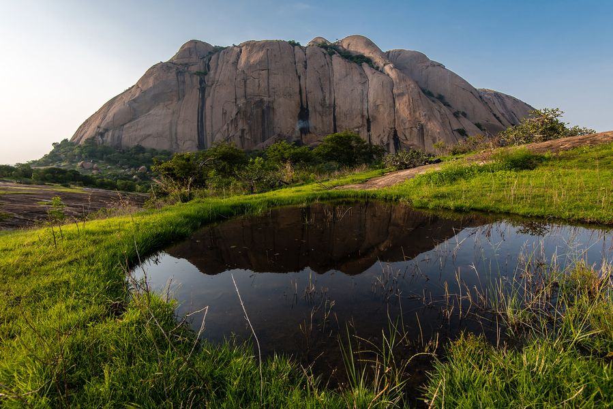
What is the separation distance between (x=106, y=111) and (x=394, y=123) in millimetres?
74105

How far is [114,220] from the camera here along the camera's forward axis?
8.30m

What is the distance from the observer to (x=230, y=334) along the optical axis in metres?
3.22

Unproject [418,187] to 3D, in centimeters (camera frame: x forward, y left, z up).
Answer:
(1319, -576, 86)

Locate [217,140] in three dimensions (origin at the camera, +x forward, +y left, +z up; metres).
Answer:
(61.47, 21.44, 15.30)

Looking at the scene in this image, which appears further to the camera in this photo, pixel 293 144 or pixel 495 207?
pixel 293 144

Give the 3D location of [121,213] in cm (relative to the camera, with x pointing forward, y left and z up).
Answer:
(1106, 798, -40)

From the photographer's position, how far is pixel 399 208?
401 inches

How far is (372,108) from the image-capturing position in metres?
60.4

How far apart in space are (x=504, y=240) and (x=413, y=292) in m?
3.59

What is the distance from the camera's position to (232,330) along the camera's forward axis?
10.8ft

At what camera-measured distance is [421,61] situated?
73.1m

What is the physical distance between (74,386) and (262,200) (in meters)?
9.64

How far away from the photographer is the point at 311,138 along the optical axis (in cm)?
6284

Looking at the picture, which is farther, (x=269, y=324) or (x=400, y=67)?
(x=400, y=67)

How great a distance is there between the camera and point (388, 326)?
3.21 metres

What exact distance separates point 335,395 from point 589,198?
10.7m

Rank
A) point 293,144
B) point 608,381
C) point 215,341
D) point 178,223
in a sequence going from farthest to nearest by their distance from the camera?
point 293,144, point 178,223, point 215,341, point 608,381

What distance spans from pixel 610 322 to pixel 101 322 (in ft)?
18.7

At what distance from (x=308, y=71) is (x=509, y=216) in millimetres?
66576

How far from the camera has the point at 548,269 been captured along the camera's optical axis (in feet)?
14.3

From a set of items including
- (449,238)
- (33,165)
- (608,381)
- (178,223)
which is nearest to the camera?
(608,381)
